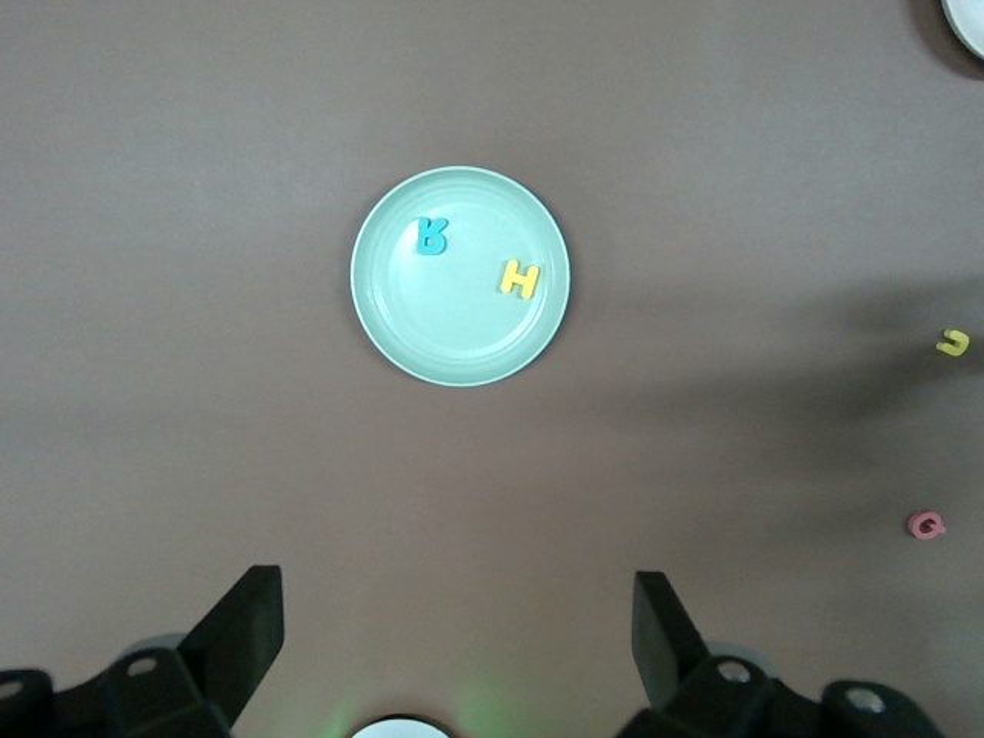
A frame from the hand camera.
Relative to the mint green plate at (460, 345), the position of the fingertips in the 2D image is lower.
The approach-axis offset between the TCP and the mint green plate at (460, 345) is 421 mm.
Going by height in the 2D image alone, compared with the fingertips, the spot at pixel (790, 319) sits higher.
